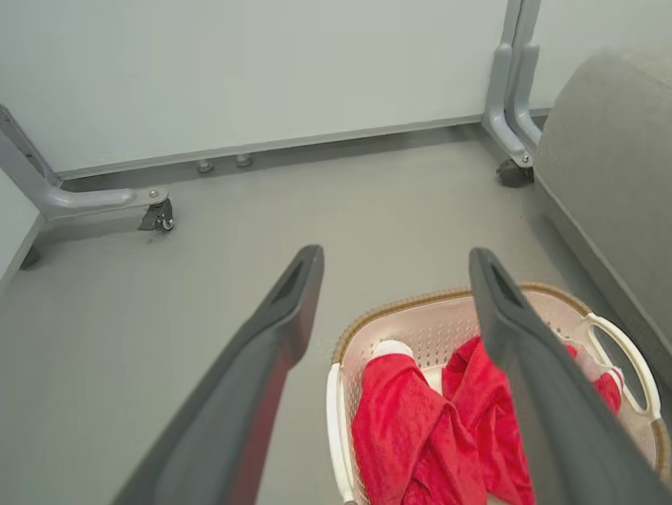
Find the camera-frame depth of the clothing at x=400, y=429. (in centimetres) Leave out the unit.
35.3
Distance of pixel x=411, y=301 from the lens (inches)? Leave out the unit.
16.0
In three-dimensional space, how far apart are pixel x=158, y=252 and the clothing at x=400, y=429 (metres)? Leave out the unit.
0.571
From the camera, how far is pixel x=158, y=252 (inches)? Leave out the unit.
28.6
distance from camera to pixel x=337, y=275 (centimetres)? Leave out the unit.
64.2
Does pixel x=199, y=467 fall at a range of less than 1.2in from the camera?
no
